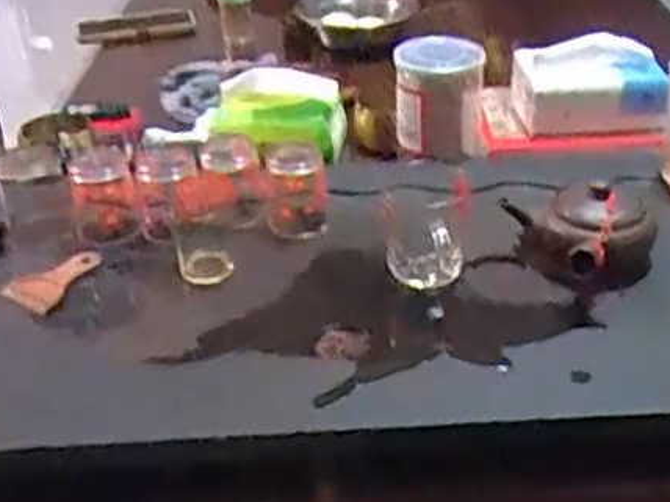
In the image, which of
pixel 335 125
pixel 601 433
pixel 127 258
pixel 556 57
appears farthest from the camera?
pixel 335 125

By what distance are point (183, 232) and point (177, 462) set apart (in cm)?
21.0

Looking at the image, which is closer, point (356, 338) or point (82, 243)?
point (356, 338)

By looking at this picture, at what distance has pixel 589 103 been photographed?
3.004ft

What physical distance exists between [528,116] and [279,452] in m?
0.455

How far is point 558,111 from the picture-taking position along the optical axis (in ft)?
3.007

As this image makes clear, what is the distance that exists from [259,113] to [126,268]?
235 mm

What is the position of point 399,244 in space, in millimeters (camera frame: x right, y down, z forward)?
(50, -5, 718)

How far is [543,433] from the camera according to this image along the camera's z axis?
1.979 ft

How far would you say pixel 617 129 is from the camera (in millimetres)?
935

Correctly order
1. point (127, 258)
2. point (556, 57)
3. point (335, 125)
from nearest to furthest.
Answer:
point (127, 258)
point (556, 57)
point (335, 125)

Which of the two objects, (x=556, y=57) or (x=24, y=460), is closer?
(x=24, y=460)

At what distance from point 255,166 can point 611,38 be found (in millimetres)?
369

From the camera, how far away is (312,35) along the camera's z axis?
1.182m

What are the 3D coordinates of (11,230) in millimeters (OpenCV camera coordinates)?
(-261, -17, 799)

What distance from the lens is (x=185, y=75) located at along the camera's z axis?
42.70 inches

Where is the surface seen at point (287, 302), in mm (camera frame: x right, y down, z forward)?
(-35, 39, 721)

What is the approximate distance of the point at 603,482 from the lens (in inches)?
24.58

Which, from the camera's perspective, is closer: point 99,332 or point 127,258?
point 99,332

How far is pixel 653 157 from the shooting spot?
923mm

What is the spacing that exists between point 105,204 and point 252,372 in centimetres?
21.1

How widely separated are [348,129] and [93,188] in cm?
33.3

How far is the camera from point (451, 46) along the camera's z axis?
0.908 metres
